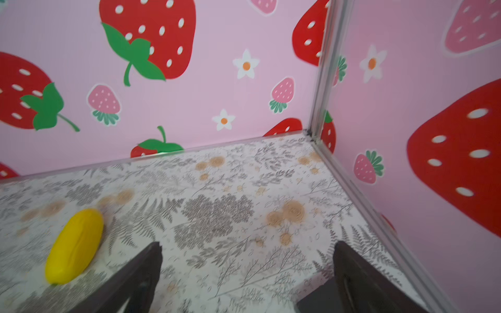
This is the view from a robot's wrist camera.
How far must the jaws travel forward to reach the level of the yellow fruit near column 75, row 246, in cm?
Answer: 12.0 centimetres
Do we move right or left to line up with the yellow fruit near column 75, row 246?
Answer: Left
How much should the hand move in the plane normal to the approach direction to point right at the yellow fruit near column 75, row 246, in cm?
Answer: 26.1 centimetres to the left and 15.6 centimetres down
